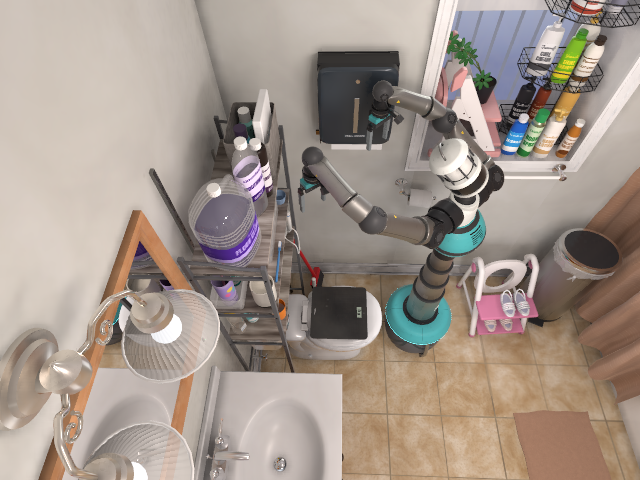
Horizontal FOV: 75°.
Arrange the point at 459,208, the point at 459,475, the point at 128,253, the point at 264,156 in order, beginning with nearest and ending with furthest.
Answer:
the point at 128,253 → the point at 264,156 → the point at 459,208 → the point at 459,475

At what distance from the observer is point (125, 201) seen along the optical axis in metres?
0.951

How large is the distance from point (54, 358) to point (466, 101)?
163.9 cm

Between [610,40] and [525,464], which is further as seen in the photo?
[525,464]

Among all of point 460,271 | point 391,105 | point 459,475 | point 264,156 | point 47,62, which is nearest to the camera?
point 47,62

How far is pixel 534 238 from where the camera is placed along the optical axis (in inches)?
97.81

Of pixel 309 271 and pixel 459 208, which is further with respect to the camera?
pixel 309 271

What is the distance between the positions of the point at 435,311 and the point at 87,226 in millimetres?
1865

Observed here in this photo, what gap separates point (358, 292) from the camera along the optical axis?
2289 millimetres

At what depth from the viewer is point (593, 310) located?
7.971 ft

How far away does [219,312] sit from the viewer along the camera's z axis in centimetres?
152.1

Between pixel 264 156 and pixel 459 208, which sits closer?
pixel 264 156

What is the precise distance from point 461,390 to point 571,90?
1680 millimetres

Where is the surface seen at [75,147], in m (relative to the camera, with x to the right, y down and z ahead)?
(-0.452, -0.171, 0.768)

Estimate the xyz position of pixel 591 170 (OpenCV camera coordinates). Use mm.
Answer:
(1299, -333, 1987)

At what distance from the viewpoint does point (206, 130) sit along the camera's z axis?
1526 millimetres

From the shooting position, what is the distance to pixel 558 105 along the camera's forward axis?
184.9 centimetres

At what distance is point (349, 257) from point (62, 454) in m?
2.282

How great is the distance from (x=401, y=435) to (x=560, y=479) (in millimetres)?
835

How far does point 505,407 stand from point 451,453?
42.0 centimetres

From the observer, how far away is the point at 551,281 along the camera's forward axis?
7.677 feet

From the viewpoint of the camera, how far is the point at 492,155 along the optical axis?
1.932 m

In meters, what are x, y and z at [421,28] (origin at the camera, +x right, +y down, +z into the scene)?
(0.351, -0.731, 1.435)
